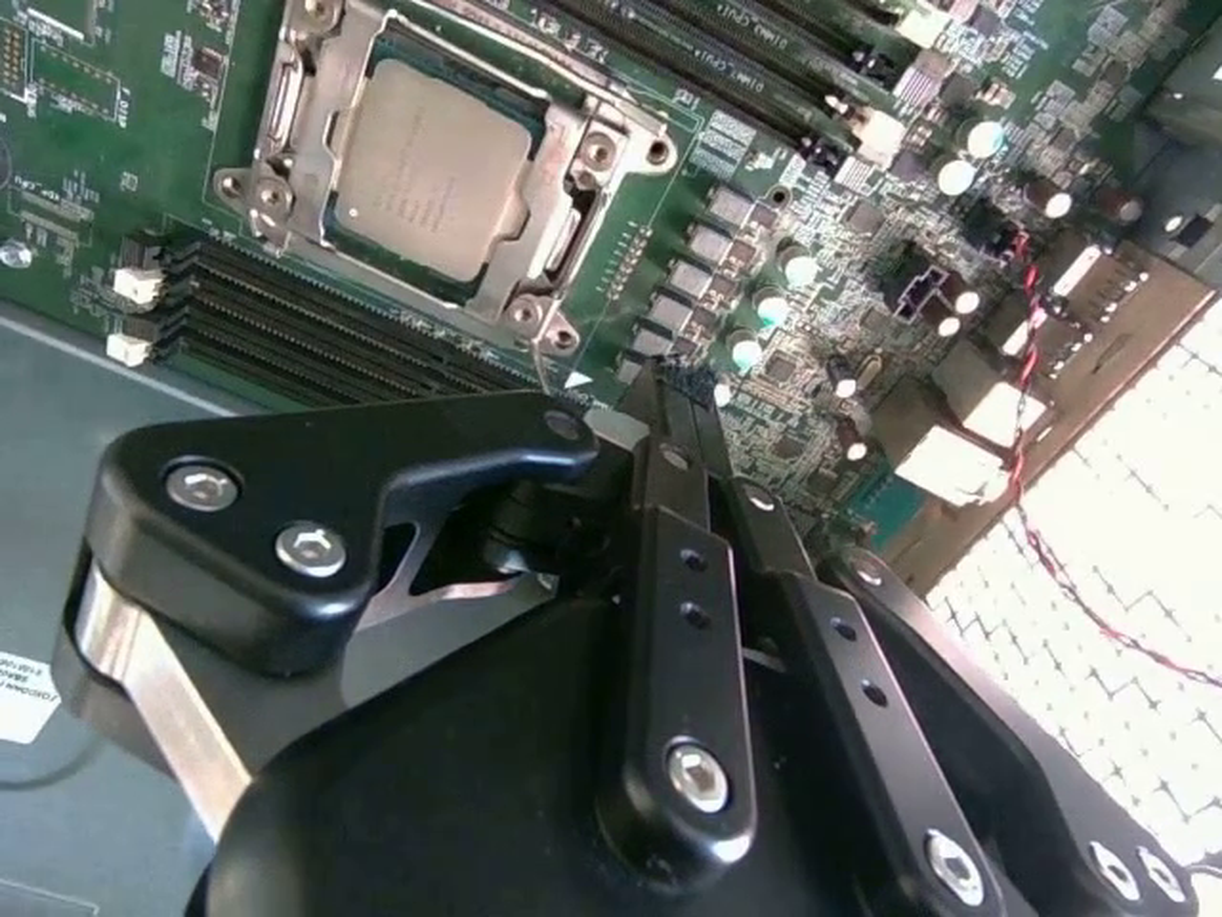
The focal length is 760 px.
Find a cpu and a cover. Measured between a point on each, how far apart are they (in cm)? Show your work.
Cpu: at (424, 161), depth ≈ 17.9 cm
Cover: at (289, 125), depth ≈ 17.9 cm
Offset across the image ≈ 3.3 cm
Depth offset = 17.9 - 17.9 = 0.0 cm
Straight-line distance = √(offset across the image² + depth offset²) = √(3.3² + 0.0²) = 3.3 cm
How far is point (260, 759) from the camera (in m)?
0.063
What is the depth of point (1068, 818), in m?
0.081
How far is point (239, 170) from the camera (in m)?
0.190
